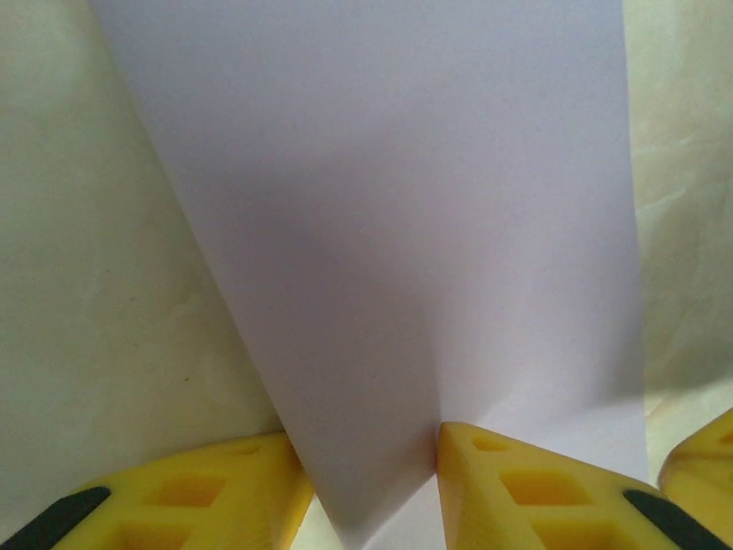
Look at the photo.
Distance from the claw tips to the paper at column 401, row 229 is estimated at 0.047m.
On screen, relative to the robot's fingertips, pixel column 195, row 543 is lower.
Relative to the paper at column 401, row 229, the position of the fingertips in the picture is lower.
